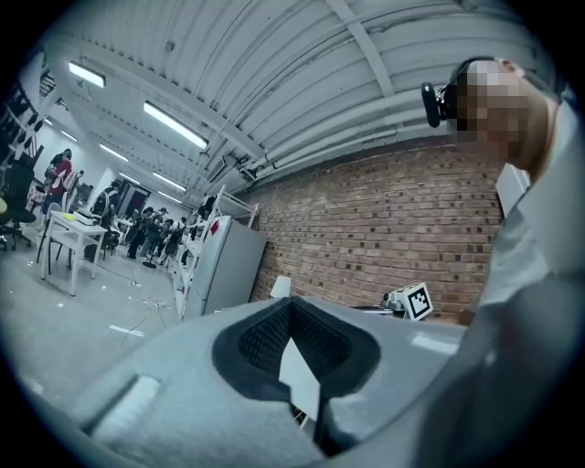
What depth does the camera see the spot at pixel (200, 235) at?
a. 7.39 m
b. 4.20 m
c. 2.38 m
=> c
How far away from the viewer does the spot at pixel (393, 123) sit?
a. 1.28 m
b. 0.85 m
=> b
Work out how far the spot at pixel (199, 184) is from the camera's viewpoint.
a. 4.03 m
b. 7.68 m
c. 1.11 m
d. 2.12 m
=> a
How far away does the spot at pixel (295, 251) sit from the point where this was shot?
a. 0.44 m
b. 2.47 m
c. 0.78 m
d. 1.39 m
=> d
